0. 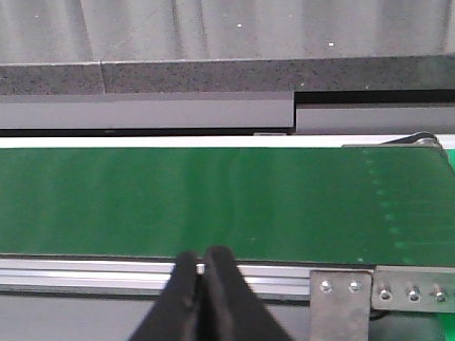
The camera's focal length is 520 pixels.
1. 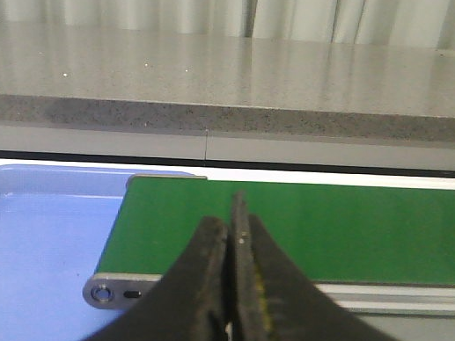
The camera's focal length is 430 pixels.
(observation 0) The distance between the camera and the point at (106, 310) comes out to 383 millimetres.
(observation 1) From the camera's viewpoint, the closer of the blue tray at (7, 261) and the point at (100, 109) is the blue tray at (7, 261).
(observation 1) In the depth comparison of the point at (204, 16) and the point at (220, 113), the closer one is the point at (220, 113).
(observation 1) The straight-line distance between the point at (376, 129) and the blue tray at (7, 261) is 471 millimetres.
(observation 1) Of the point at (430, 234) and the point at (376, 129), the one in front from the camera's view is the point at (430, 234).
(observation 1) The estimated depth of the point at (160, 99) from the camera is 577 millimetres.
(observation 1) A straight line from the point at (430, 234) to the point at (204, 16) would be 885 millimetres long.
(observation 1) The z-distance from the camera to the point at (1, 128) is 579 millimetres.
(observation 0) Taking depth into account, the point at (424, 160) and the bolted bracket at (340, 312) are 157 millimetres apart.
